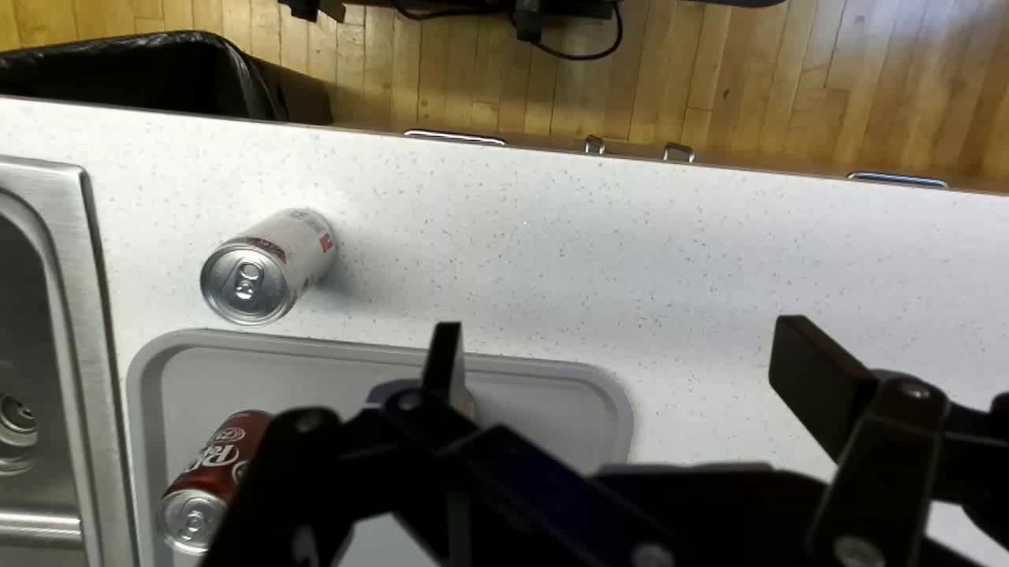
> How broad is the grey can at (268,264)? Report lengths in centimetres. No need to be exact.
6 centimetres
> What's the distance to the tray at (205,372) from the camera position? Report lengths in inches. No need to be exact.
19 inches
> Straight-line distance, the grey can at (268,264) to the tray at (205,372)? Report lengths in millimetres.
188 millimetres
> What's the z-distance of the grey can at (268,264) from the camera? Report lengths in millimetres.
347 millimetres
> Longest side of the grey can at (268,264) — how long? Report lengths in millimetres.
100 millimetres
